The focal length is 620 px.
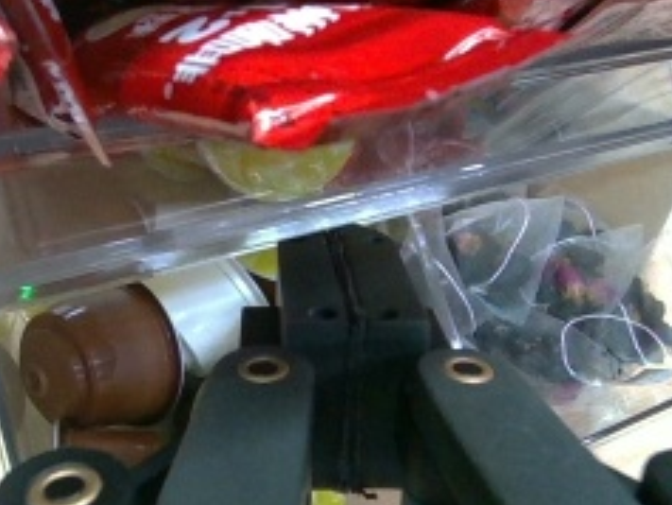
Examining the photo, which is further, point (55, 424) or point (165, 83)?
point (55, 424)

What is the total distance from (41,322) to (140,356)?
30 mm

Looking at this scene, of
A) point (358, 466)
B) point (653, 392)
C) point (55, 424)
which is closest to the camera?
point (358, 466)

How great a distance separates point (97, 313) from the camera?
0.18 meters

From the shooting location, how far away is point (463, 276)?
0.23 metres

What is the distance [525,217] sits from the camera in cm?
24.7

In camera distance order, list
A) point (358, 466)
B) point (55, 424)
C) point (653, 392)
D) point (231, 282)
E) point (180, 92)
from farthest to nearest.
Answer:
1. point (653, 392)
2. point (231, 282)
3. point (55, 424)
4. point (358, 466)
5. point (180, 92)

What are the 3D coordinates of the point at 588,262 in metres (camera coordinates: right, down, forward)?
(0.101, 0.004, 0.255)

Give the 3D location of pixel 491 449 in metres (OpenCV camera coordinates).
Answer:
(0.016, 0.020, 0.064)

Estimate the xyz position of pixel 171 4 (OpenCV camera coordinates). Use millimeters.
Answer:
(-19, -28, 70)

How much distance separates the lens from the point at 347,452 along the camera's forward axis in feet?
0.29

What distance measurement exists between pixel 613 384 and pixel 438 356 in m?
0.18

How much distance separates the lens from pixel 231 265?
0.19 meters

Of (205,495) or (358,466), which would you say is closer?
(205,495)

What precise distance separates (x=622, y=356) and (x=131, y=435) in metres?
0.18

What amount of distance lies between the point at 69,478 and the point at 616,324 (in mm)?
232

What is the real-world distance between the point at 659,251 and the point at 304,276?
0.21 metres

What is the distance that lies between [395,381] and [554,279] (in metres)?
0.18

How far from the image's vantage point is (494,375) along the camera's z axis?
7.8 cm

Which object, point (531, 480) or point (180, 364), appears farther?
point (180, 364)

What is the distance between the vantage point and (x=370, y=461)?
88 millimetres

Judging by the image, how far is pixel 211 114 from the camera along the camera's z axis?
1.92 inches

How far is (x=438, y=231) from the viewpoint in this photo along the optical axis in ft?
0.75
